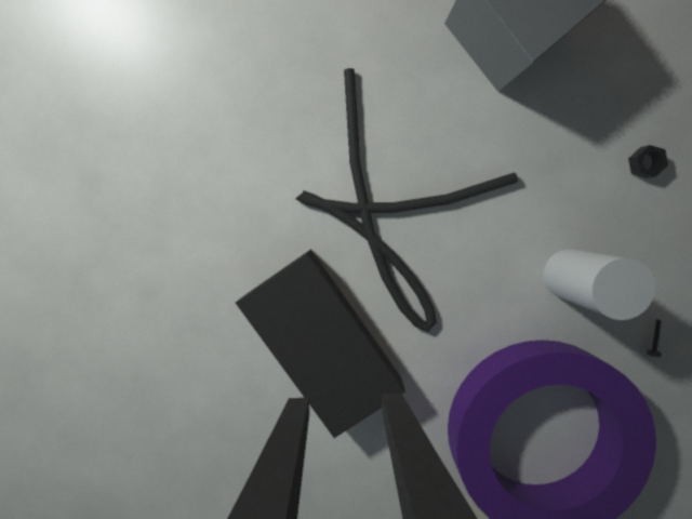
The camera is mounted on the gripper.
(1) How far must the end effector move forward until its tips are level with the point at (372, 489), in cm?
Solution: Approx. 11.6 cm.
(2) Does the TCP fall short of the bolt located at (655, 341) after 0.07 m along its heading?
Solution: Yes.
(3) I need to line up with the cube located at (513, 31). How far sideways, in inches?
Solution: Right 3.1 in.
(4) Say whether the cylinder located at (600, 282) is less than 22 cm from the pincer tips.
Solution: Yes.
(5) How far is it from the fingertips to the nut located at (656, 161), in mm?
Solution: Approx. 231 mm.
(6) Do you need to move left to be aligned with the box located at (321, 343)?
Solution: Yes.
